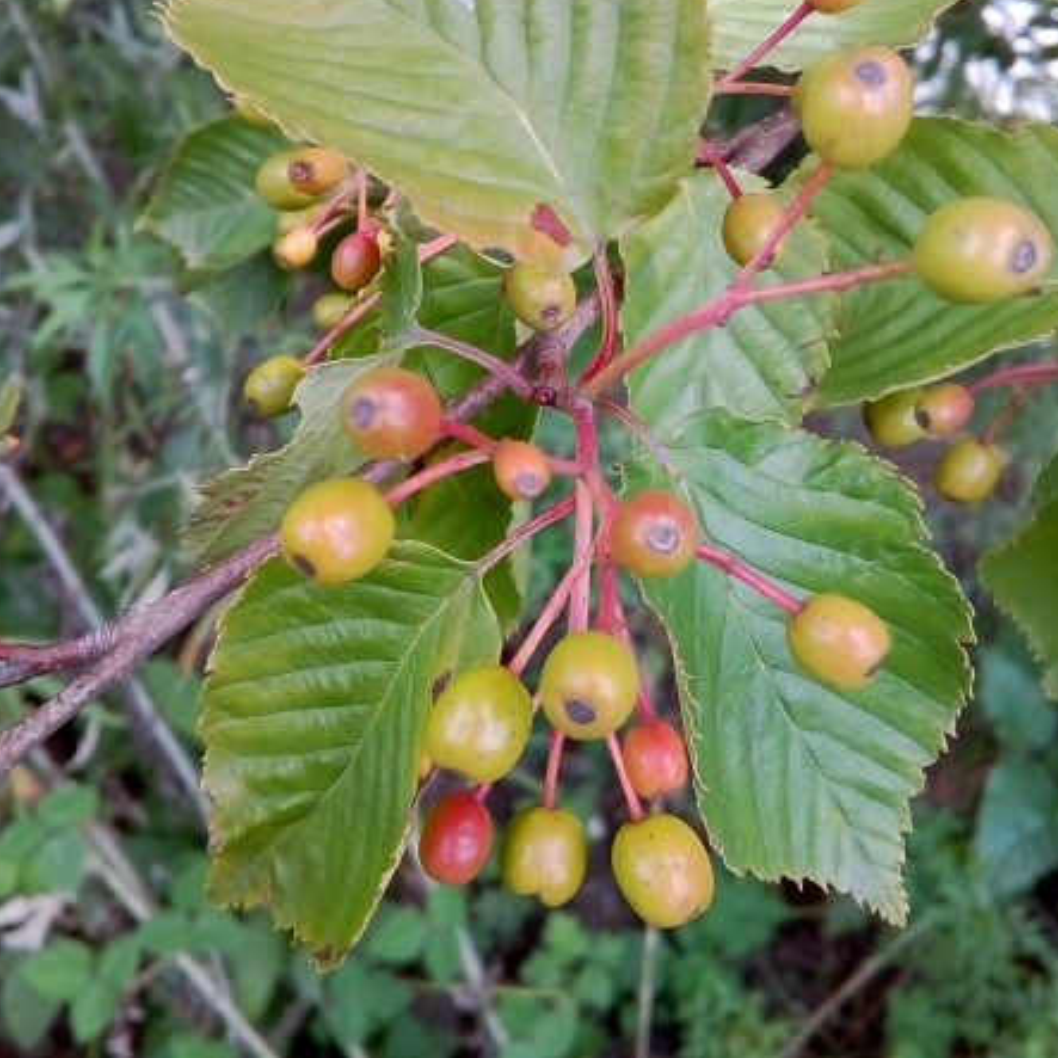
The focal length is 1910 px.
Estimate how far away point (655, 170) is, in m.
0.189
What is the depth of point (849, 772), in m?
0.211
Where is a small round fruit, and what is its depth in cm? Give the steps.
Location: (982, 251)
Edges: (915, 254), (1052, 247)
Size in pixels = √((1052 - 915)² + (254 - 247)²) = 137 px
True size ≈ 1.2 cm
Depth = focal length · true size / size in pixels = 1910 · 1.2 / 137 = 16.7 cm
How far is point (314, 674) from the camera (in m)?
0.200
